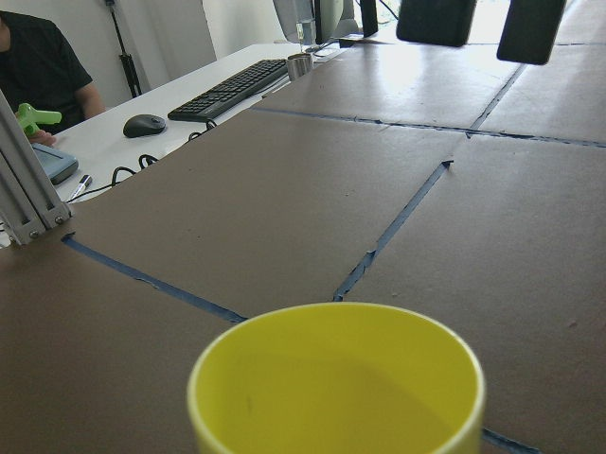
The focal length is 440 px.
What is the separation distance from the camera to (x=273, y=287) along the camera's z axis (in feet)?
1.30

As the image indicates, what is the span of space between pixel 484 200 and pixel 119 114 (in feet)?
3.63

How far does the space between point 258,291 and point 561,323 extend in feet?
0.78

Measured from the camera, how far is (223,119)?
1.08m

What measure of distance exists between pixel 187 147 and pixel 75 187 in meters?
0.33

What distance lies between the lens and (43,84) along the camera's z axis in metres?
1.46

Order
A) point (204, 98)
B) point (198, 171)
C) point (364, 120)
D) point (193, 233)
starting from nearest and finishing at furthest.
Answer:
point (193, 233), point (198, 171), point (364, 120), point (204, 98)

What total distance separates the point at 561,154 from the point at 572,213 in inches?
4.62

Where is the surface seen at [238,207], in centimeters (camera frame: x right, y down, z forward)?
(-7.8, -2.6, 52.3)

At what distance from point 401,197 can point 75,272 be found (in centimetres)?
36.0

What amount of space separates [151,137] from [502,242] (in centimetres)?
87.6

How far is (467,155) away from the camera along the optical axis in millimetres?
529

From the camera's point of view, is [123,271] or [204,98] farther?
[204,98]

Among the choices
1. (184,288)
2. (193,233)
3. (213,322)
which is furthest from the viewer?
(193,233)

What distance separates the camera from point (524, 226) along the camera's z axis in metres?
0.40

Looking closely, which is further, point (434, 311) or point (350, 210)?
point (350, 210)

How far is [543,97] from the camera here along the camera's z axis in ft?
2.05

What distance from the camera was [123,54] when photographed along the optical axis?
249.6 cm

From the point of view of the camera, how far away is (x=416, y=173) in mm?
515

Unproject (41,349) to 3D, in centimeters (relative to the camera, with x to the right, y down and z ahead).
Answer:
(-22.8, 10.5, 38.2)

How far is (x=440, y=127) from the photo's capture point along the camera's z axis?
60.5cm

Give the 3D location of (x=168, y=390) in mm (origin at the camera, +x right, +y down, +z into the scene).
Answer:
(-99, 118, 323)

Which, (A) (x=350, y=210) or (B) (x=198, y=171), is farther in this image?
(B) (x=198, y=171)
